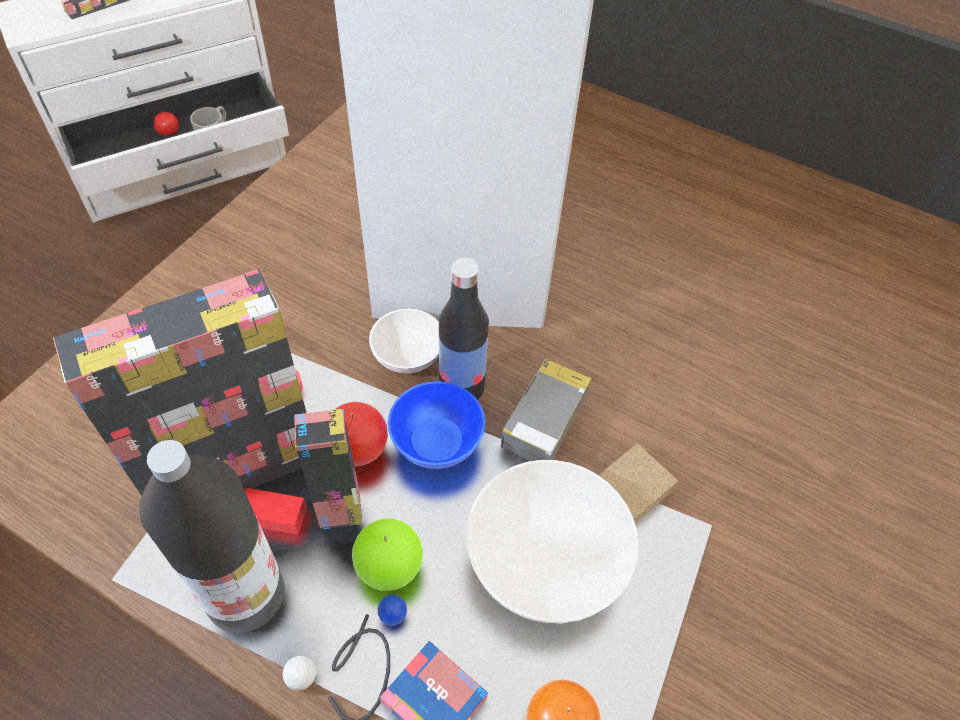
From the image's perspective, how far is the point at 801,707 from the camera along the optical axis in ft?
2.81

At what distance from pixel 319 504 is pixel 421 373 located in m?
0.26

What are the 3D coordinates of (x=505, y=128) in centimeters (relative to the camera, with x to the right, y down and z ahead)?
(2.7, -24.5, 86.5)

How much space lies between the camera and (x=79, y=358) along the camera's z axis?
2.376ft

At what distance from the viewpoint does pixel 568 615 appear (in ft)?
2.87

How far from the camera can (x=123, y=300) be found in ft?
3.76

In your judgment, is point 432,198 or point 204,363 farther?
point 432,198

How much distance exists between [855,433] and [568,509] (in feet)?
1.31

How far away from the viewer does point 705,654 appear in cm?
88.6

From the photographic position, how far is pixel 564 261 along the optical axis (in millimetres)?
1216

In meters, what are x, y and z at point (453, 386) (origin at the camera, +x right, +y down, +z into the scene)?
(-0.033, 0.033, 1.022)

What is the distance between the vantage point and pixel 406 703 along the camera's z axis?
2.688ft

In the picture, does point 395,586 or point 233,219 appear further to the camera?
point 233,219

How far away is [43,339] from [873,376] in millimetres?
1907

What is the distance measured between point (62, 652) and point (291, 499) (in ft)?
3.32

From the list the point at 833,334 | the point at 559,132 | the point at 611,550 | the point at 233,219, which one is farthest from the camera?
the point at 233,219

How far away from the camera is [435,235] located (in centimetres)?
99.8

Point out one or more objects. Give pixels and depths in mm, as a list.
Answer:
- bowl (405,340): 1116 mm
